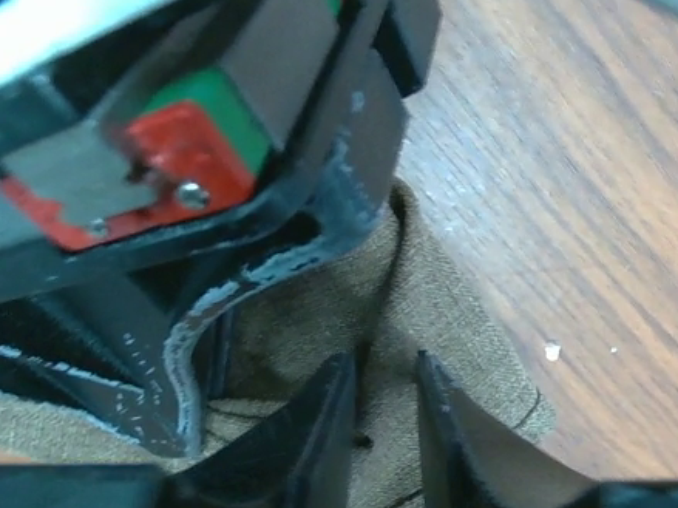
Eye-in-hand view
Any idea how far point (88, 385) is from point (27, 419), in cm? Roughly is fine. -> ~4 cm
How long would a straight line from point (542, 301) to point (422, 189) be, in cm? Roughly is fine. -> Around 5 cm, point to point.
Tell me the distance from the viewpoint to point (451, 471). Report lengths in cm. Roughly is fine. -> It's roughly 8 cm from the lens.
Measure how far point (451, 471) and point (535, 139) are from each other. Report lengths in cm. Roughly is fine. -> About 11 cm, straight-line.
Distance to point (422, 189) exceeds distance to point (88, 385) by how much, in cm? Roughly is fine. -> 4 cm, approximately.
Find the depth of point (542, 301). Report lengths in cm. Roughly is fine. -> Its depth is about 18 cm.
